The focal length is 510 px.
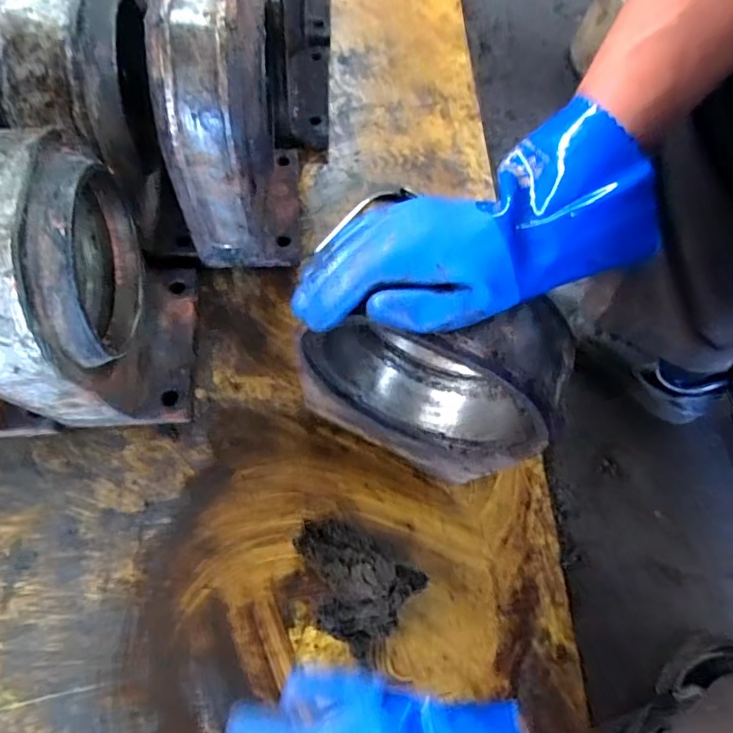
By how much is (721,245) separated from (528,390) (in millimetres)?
276

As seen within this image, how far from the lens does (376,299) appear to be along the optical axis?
334mm

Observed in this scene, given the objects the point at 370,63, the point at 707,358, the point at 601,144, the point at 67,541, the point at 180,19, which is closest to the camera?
the point at 601,144

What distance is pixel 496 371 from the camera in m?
0.356

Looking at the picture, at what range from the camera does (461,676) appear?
55.6 cm

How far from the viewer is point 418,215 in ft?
1.126

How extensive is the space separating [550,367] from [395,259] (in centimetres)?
14.7

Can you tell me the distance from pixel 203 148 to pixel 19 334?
0.255 m

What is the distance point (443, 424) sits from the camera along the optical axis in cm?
52.8

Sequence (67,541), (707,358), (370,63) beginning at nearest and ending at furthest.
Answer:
(67,541) < (707,358) < (370,63)

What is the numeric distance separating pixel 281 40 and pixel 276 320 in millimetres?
369

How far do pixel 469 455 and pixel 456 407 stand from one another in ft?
0.161

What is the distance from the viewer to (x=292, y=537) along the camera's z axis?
585 millimetres

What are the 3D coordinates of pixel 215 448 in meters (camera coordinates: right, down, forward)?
(-0.184, 0.099, 0.618)

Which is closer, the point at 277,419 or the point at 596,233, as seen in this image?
the point at 596,233

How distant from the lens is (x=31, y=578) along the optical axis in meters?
0.545

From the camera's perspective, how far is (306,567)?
1.901ft

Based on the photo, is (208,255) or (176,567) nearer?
(176,567)

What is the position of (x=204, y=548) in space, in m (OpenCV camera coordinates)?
(-0.183, 0.205, 0.576)

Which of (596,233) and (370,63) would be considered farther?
(370,63)

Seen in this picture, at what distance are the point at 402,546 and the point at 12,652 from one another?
1.390ft

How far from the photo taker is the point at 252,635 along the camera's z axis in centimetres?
54.9

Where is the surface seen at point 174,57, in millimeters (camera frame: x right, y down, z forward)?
(-176, -283, 457)
